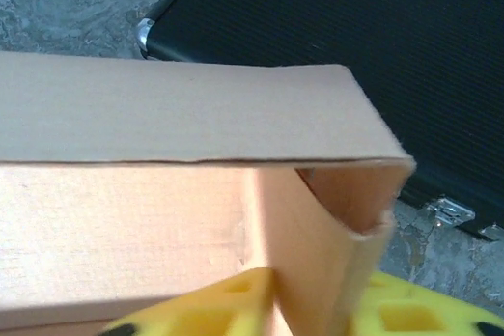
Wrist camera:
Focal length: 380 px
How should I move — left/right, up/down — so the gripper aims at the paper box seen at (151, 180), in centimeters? left by 4.7, up by 1.2
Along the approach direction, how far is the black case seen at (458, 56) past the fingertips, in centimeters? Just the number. 20.9
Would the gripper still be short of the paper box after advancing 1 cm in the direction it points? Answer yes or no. yes
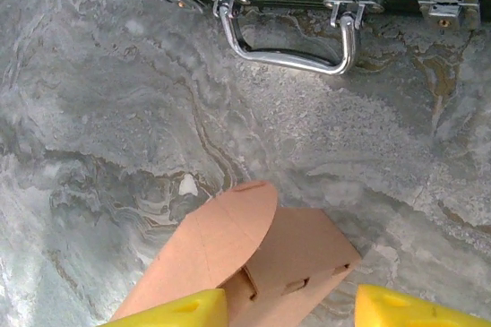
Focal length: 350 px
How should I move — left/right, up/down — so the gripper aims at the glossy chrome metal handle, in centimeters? left by 0.9, up by 4.1
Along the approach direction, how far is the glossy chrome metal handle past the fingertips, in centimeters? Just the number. 17.8
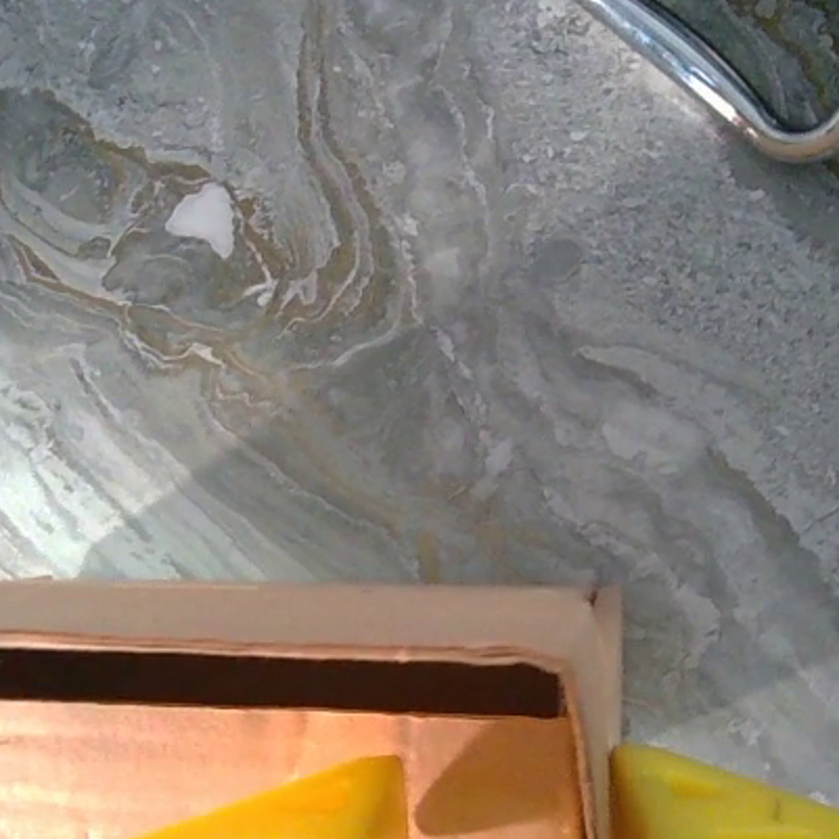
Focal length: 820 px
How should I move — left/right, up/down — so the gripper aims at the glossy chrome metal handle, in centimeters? right by 3.6, up by 8.7
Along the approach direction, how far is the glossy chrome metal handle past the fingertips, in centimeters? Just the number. 15.4
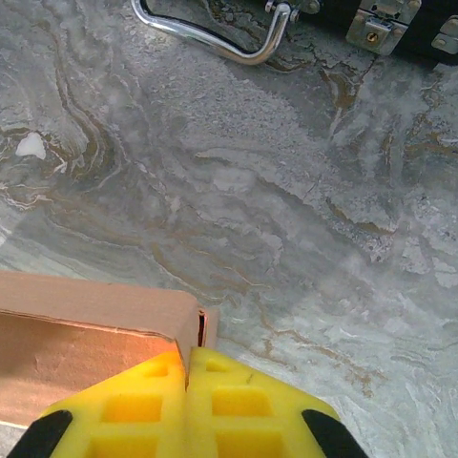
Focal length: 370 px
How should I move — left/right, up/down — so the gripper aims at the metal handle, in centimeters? left by 0.0, up by 8.7
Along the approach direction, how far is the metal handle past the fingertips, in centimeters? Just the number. 19.7
